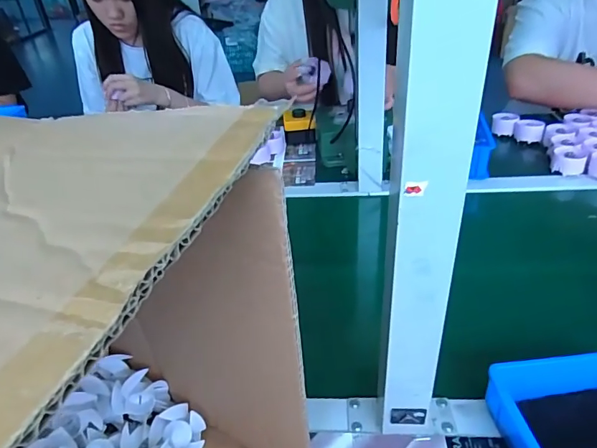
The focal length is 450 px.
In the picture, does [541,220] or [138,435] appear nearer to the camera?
[138,435]

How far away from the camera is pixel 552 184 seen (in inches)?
31.29

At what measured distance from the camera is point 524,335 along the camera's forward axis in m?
1.239

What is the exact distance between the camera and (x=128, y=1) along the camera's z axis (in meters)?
1.017

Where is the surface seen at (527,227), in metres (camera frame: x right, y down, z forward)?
(0.592, 0.008, 1.157)

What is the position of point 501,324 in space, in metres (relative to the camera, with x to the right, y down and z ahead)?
(0.588, 0.292, 1.296)

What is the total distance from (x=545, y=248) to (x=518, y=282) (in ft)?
0.433

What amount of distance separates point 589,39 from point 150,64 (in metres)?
1.012

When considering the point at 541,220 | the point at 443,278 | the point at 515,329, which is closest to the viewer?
the point at 443,278

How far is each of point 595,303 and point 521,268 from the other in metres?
0.194

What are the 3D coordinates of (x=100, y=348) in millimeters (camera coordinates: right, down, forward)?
(-51, 32, 115)

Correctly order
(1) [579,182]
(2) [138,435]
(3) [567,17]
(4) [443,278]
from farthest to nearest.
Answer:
(3) [567,17], (1) [579,182], (2) [138,435], (4) [443,278]

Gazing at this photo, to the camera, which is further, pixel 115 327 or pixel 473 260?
pixel 473 260

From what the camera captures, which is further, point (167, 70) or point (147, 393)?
point (167, 70)

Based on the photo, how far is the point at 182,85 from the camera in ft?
3.921

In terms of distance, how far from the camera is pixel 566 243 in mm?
1087

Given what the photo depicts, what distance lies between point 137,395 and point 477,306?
1.175 metres

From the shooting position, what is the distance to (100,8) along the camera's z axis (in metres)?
1.048

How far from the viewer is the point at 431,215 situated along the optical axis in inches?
10.99

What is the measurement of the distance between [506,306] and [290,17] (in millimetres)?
973

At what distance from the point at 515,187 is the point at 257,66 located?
2.387 ft

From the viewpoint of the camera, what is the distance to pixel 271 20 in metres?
1.124

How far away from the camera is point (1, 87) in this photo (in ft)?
4.382
